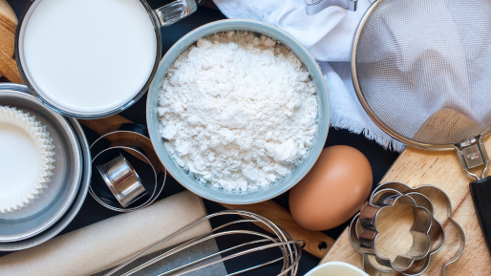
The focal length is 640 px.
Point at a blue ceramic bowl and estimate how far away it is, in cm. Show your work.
Location: (213, 189)
Edges: (228, 19), (245, 202)
Span in pixels = √((245 − 228)² + (202 − 19)²) = 184 px
Real span ≈ 11.7 cm
Distance from the camera = focal length × real span ÷ span in pixels = 640 × 11.7 ÷ 184 = 40.7 cm
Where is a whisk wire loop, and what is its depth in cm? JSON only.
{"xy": [194, 275], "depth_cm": 46.0}
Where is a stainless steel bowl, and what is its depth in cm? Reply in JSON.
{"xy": [36, 211], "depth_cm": 42.9}
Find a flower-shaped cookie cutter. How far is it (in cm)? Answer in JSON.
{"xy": [433, 257], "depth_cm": 42.4}
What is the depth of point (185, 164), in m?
0.418
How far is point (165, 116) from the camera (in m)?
0.413
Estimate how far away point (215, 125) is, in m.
0.396
